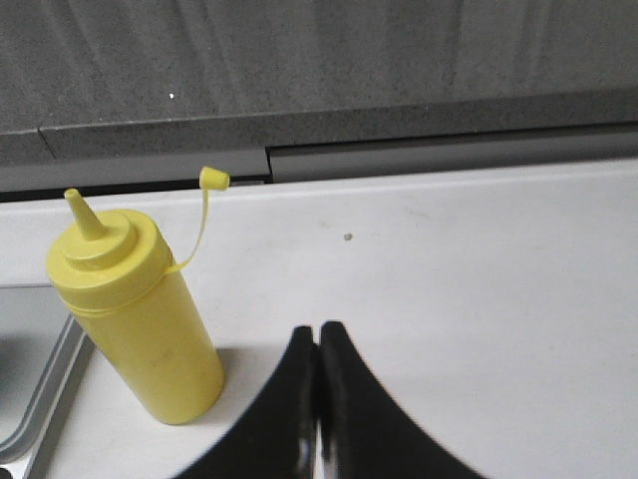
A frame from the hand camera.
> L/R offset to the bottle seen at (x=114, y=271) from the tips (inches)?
left 4.2 in
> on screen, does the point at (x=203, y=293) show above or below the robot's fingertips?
above
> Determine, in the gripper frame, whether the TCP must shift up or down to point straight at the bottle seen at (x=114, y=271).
down
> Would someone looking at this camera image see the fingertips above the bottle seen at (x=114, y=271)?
no
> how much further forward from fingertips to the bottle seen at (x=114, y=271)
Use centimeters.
13.0 cm
